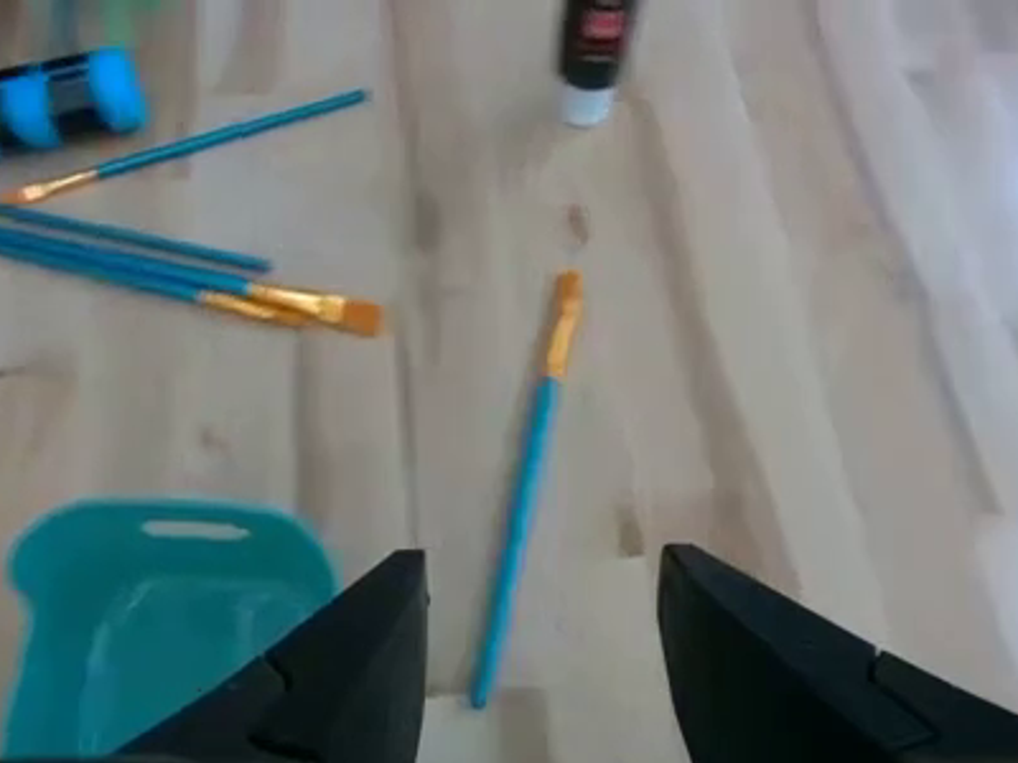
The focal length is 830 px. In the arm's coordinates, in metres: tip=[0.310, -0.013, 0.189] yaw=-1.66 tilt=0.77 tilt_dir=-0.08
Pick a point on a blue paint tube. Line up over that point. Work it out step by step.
Blue paint tube: pixel (36, 105)
Where the gripper would land: (520, 727)
Error right in the picture ≈ -0.202 m
Error up in the picture ≈ 0.248 m
Picture right, in the arm's axes = (cos(yaw), sin(yaw)) = (cos(-1.66), sin(-1.66)) = (-0.089, -0.996)
Picture up, in the arm's axes = (-sin(yaw), cos(yaw)) = (0.996, -0.089)
Move = error right × picture right + error up × picture up = -0.202 × (-0.089, -0.996) + 0.248 × (0.996, -0.089) = (0.265, 0.179) m
Target = tip + move = (0.310, -0.013) + (0.265, 0.179) = (0.575, 0.166) m
Length of the move = √(0.265² + 0.179²) = 0.320 m
Lined up already (within 0.02 m)? 0.320 ≥ 0.02, so no
